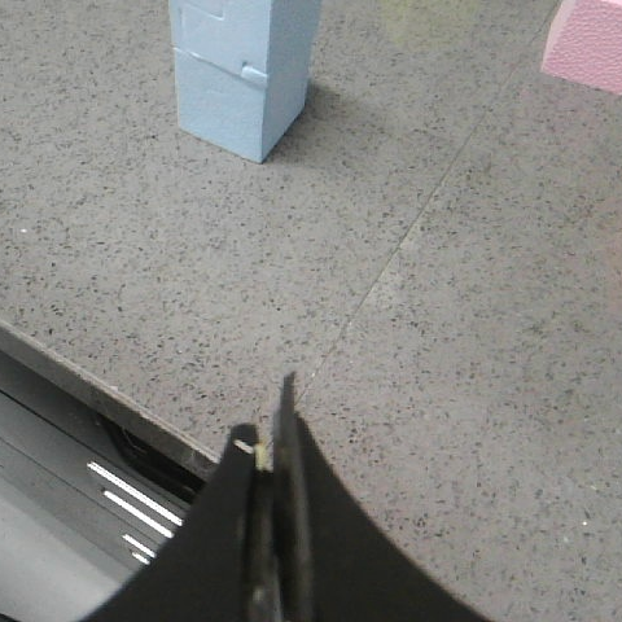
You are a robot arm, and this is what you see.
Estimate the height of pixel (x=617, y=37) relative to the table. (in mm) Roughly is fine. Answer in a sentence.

Measured up from the table, pixel (x=617, y=37) is at 38 millimeters.

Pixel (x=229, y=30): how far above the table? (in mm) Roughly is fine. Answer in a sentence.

Pixel (x=229, y=30) is 83 millimeters above the table.

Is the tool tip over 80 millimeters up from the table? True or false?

True

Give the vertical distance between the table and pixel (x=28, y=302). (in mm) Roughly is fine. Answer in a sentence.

Relative to the table, the height of pixel (x=28, y=302) is 0 millimeters.

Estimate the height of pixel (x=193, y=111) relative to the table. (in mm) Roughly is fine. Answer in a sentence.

Relative to the table, the height of pixel (x=193, y=111) is 19 millimeters.

